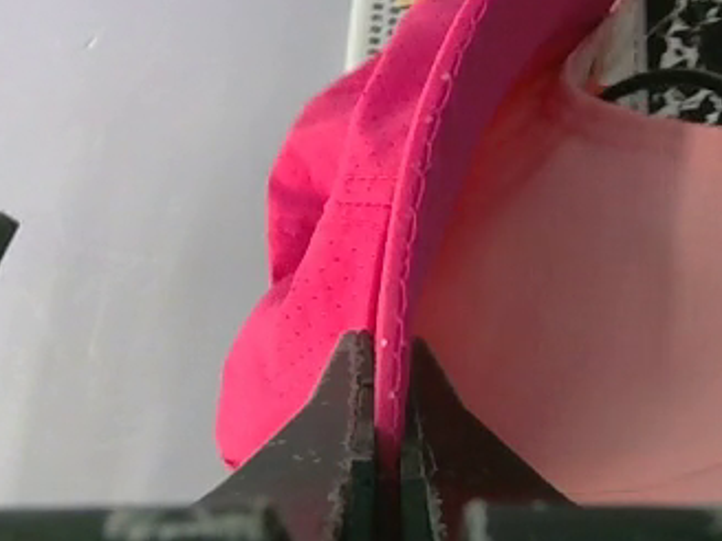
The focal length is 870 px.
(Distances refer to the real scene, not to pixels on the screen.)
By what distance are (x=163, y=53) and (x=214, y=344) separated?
0.304 meters

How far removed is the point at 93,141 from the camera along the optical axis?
85.9 centimetres

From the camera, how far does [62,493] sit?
86.5cm

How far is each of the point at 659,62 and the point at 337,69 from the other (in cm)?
50.1

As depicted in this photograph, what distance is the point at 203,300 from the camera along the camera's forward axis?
0.909m

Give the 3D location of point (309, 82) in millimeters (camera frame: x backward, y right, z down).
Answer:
(-944, -56, -207)

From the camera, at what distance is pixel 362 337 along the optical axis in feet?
0.454

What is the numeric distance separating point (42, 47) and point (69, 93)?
49mm

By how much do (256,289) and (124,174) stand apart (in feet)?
0.593

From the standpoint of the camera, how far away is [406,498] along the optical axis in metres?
0.079

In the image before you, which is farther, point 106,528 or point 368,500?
point 368,500

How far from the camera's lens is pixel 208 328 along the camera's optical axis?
913 mm

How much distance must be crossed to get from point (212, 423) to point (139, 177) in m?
0.267

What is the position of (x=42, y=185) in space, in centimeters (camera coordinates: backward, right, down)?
(-84.2, -30.7, -8.2)

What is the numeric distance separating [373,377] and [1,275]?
792 millimetres

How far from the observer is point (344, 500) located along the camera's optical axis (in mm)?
79

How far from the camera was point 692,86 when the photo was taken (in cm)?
47.3

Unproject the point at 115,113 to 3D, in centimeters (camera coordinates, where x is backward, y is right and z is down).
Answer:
(-86.6, -24.4, -15.8)

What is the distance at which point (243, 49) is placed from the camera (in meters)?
0.913
